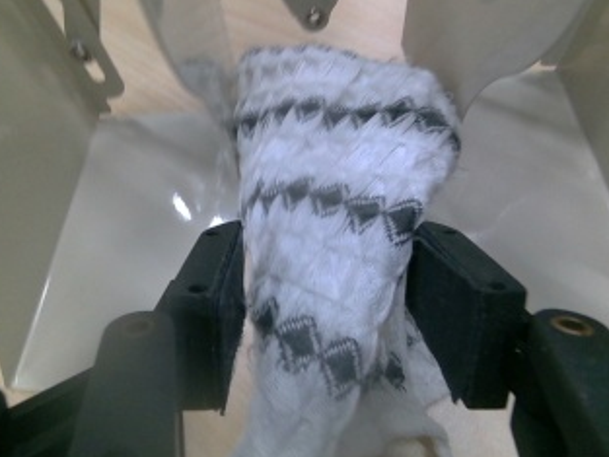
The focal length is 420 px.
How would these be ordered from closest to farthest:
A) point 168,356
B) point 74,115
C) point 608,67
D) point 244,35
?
point 168,356, point 608,67, point 74,115, point 244,35

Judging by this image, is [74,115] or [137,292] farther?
[74,115]

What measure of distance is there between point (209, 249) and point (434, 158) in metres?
0.05

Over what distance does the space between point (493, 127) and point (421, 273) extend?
5.32 inches

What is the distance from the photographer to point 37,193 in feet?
0.57

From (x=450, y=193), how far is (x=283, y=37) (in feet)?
0.44

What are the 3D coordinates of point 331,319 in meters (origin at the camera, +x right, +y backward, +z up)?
(0.005, -0.085, -0.018)

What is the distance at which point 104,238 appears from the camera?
18.4 centimetres

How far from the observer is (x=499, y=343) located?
0.07 meters

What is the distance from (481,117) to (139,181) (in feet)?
0.54

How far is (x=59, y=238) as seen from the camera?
0.18 meters

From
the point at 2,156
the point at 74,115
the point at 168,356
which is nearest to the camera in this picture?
the point at 168,356

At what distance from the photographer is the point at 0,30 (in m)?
0.16

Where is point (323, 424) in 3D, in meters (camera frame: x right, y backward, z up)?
(0.004, -0.082, -0.039)

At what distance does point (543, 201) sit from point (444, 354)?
0.12m

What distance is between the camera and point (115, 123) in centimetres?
21.8

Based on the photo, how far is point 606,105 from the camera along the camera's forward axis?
181 millimetres

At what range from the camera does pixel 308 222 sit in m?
0.09

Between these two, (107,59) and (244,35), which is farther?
(244,35)

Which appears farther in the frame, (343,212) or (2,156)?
(2,156)

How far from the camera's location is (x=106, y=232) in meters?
0.18

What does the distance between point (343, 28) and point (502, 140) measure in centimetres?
11.0

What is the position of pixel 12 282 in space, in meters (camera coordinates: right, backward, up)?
(-0.113, -0.157, -0.021)
